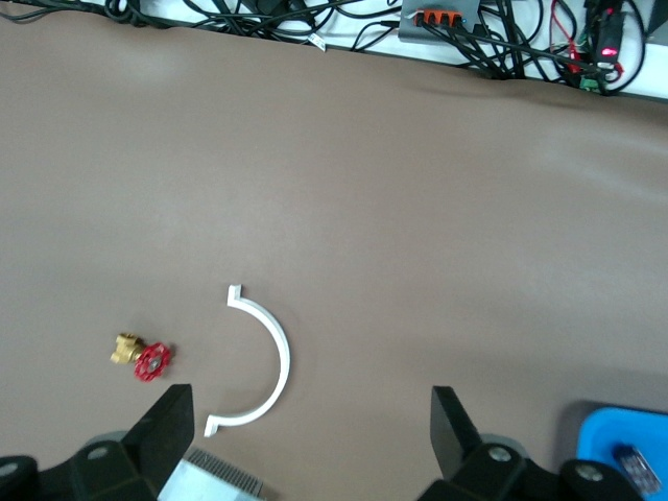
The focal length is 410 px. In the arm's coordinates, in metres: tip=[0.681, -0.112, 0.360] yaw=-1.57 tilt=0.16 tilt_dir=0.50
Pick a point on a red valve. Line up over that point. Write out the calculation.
Red valve: pixel (151, 362)
Spot straight below the gripper: (352, 317)
Gap right in the image ≈ -0.256 m
Gap up in the image ≈ -0.051 m
Image right, in the arm's axes = (cos(yaw), sin(yaw)) = (cos(-1.57), sin(-1.57)) = (0.001, -1.000)
Image up, in the arm's axes = (-sin(yaw), cos(yaw)) = (1.000, 0.001)
Move = gap right × image right + gap up × image up = -0.256 × (0.001, -1.000) + (-0.051) × (1.000, 0.001) = (-0.051, 0.256) m
New position = tip + move = (0.681, -0.112) + (-0.051, 0.256) = (0.630, 0.144) m
Length of the move = √((-0.051)² + 0.256²) = 0.261 m
Lined up already (within 0.02 m)? 0.261 ≥ 0.02, so no
